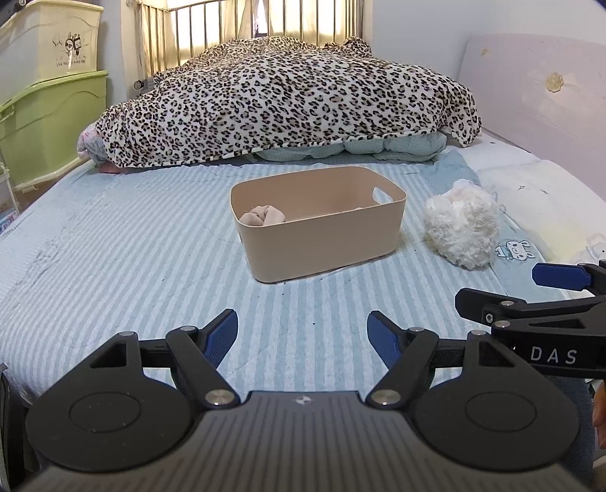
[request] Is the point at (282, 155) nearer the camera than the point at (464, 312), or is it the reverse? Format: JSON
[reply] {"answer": "point at (464, 312)"}
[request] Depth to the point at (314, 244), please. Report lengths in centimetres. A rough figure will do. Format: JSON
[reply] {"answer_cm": 44}
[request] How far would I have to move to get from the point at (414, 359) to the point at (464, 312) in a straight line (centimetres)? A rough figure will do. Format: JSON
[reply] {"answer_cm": 10}
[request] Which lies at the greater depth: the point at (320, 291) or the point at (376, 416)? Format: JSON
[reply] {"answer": "point at (320, 291)"}
